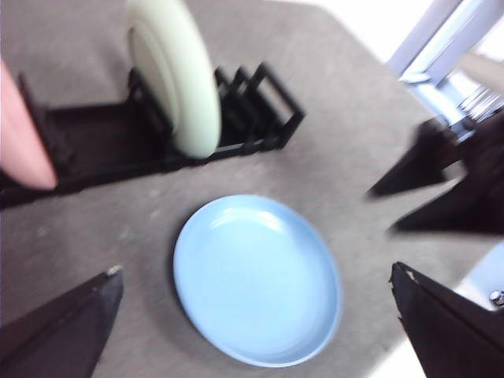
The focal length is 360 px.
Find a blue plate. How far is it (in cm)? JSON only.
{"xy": [256, 273], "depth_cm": 41.8}
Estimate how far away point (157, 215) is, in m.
0.42
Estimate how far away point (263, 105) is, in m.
0.54
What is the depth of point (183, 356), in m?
0.34
